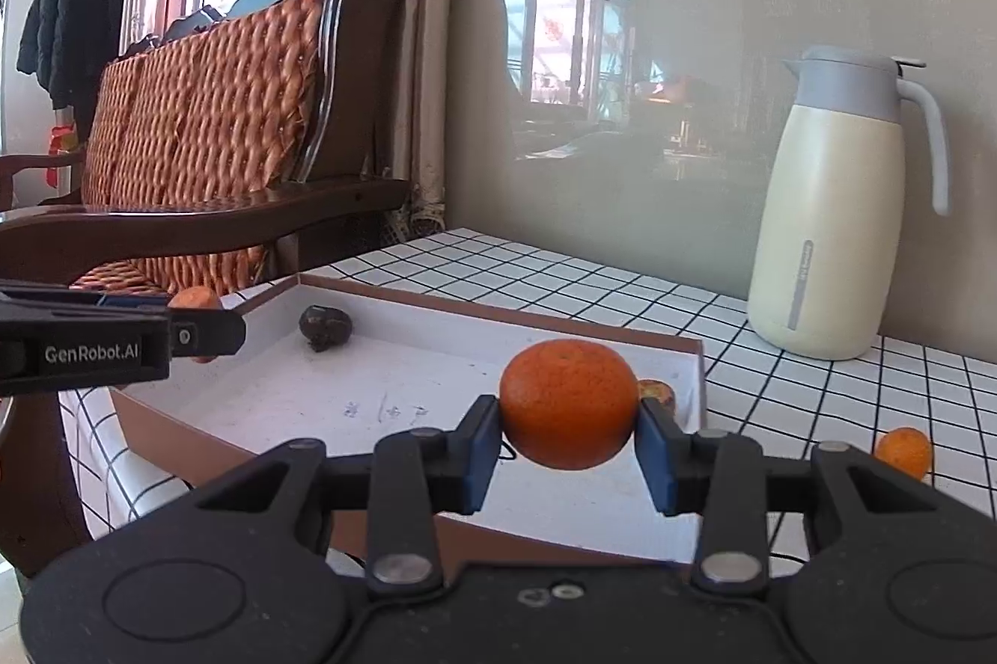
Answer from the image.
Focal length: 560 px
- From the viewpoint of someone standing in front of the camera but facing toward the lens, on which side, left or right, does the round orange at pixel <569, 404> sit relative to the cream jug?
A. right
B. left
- A
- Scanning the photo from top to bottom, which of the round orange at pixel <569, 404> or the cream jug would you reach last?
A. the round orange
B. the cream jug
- A
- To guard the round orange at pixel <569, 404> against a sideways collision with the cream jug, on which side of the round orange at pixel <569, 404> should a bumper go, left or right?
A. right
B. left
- A
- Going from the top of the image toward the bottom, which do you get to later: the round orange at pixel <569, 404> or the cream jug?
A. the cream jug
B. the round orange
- B
